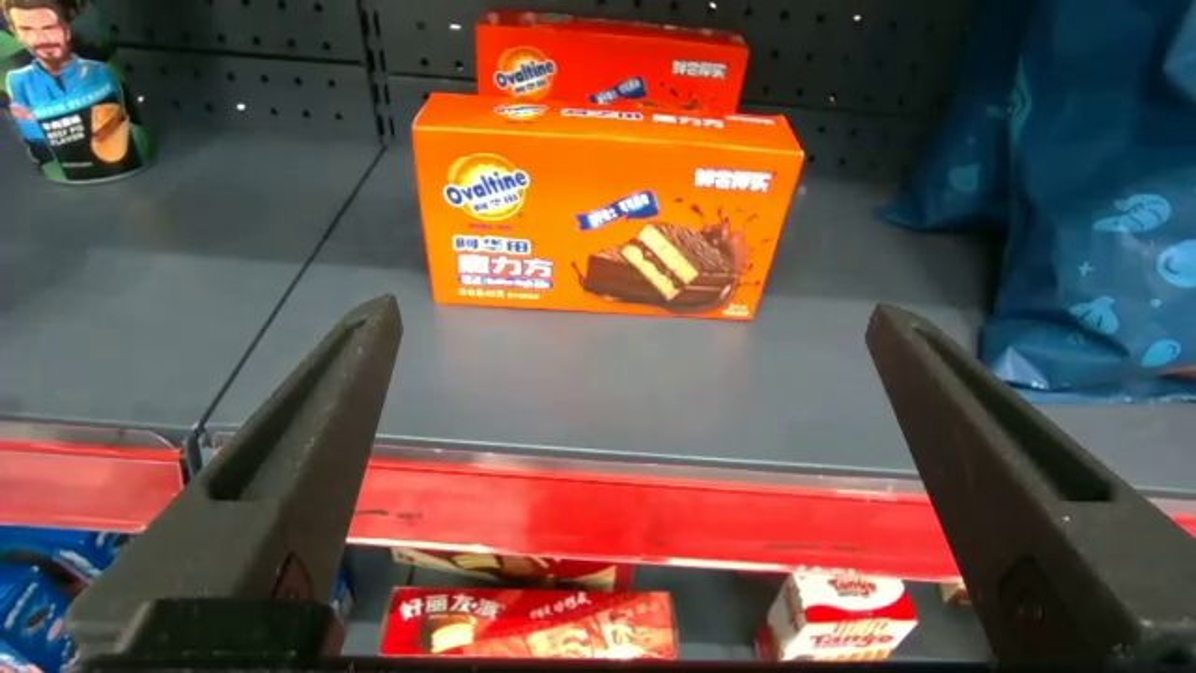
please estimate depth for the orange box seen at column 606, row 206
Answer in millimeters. 299 millimeters
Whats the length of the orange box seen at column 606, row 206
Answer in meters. 0.179 meters
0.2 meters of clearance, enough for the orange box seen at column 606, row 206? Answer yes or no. yes
